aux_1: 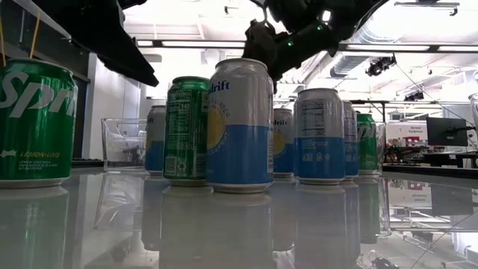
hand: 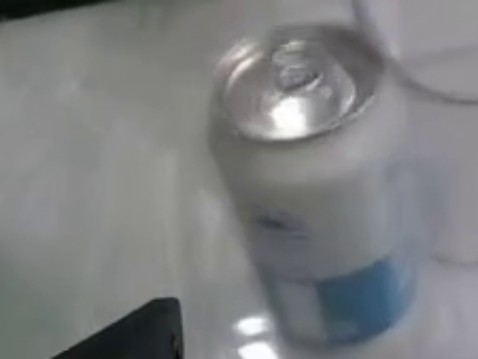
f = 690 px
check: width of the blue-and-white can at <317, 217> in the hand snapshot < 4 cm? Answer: No
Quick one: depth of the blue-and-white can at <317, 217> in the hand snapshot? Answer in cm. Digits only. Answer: 22.0
